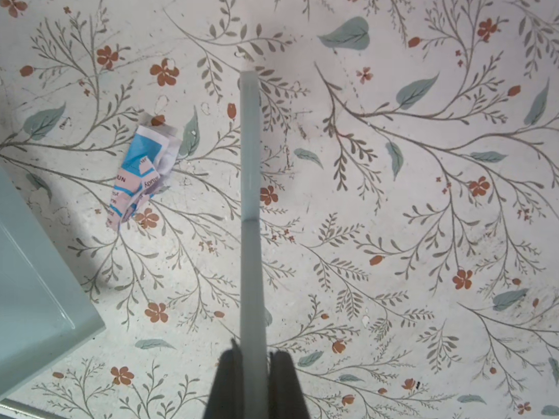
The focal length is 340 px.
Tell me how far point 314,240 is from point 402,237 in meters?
0.070

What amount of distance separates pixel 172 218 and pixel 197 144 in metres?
0.055

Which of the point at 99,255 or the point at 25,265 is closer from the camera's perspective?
the point at 25,265

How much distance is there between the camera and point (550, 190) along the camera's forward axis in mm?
284

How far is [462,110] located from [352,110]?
0.267ft

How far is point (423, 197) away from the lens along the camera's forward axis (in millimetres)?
269

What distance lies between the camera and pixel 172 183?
0.236 metres

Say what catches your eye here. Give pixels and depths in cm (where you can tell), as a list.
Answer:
- thin pale brush (249, 197)
- table (460, 133): 25.6 cm

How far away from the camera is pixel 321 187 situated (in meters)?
0.254

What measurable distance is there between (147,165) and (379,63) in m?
0.168

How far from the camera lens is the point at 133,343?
0.276 m

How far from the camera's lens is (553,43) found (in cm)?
24.3

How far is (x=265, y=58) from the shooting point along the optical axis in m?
0.217

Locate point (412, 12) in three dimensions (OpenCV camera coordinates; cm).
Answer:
(8.7, -12.1, 22.1)

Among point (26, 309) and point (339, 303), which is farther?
point (339, 303)

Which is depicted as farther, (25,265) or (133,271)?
(133,271)

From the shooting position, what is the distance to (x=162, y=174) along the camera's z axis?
23.1 centimetres

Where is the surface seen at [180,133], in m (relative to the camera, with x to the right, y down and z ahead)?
(-0.067, -0.049, 0.225)
